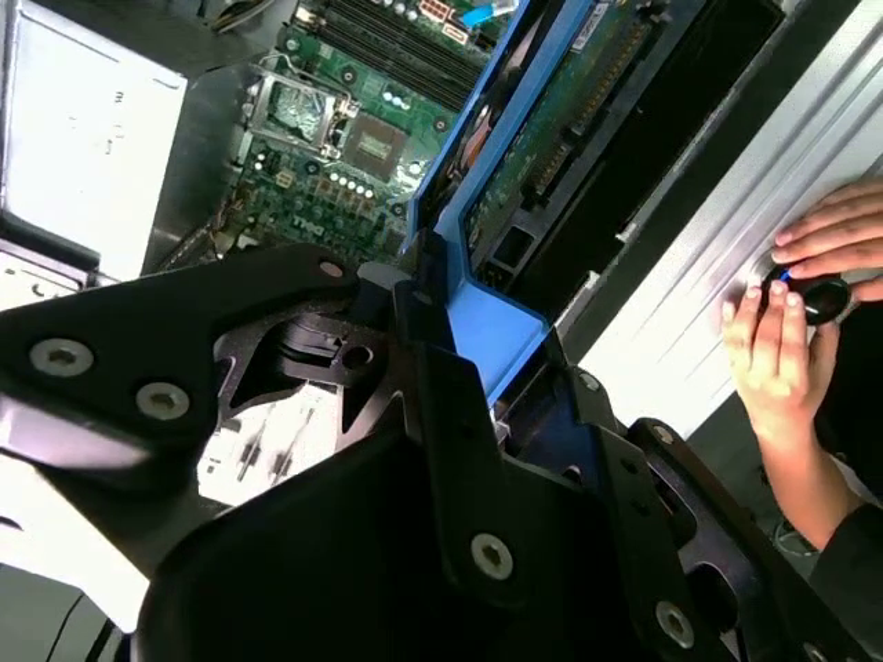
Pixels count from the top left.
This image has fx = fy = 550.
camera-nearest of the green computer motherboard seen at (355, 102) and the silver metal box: the silver metal box
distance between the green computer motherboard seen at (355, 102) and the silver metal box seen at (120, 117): 17 centimetres
